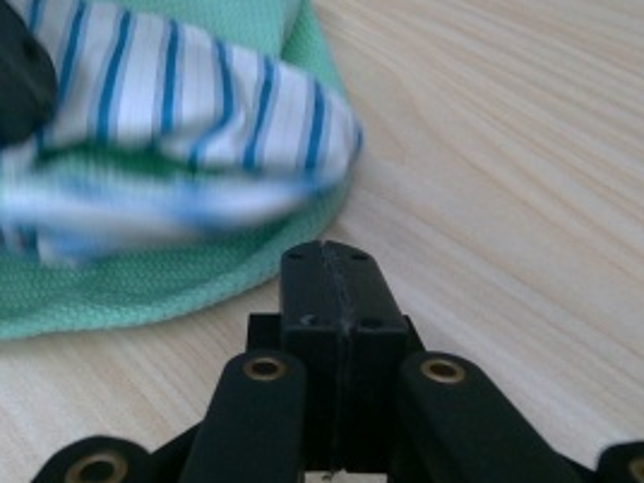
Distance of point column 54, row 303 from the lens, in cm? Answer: 13.7 cm
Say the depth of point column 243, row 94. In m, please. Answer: 0.176 m
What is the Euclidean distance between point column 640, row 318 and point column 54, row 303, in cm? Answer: 15.8 cm
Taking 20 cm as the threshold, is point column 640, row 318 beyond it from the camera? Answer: no
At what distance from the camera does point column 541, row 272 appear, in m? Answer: 0.152 m
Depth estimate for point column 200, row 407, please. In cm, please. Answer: 13.0 cm
